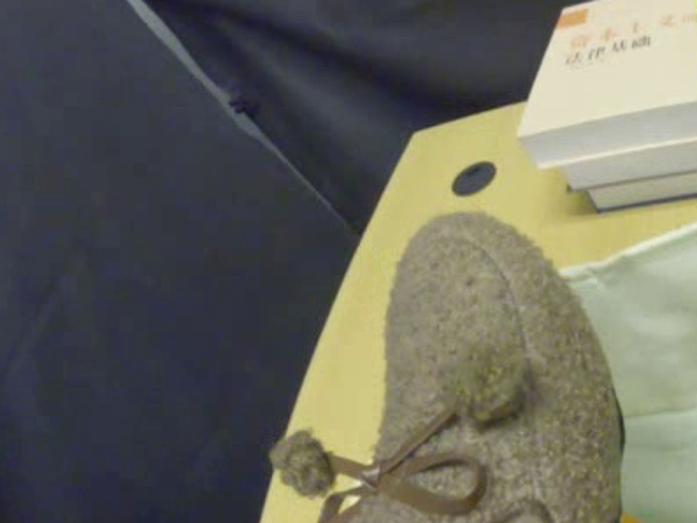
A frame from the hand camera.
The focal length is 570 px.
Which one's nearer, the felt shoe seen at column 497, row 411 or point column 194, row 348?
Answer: the felt shoe seen at column 497, row 411
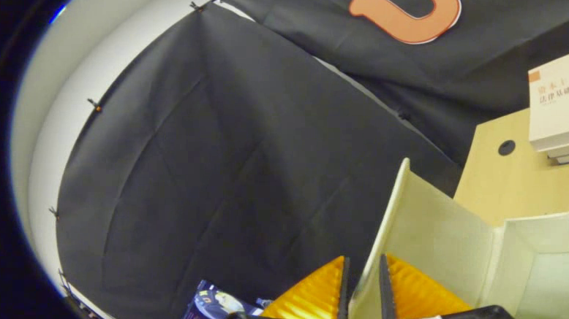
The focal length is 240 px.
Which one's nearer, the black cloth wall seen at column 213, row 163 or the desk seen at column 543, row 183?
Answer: the desk
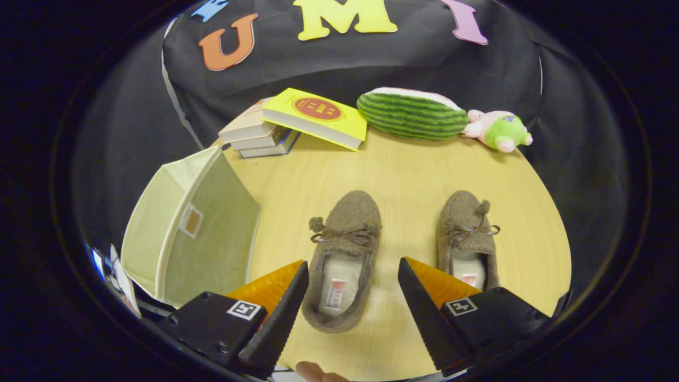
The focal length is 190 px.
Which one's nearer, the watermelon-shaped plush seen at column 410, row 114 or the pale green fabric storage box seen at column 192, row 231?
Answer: the pale green fabric storage box
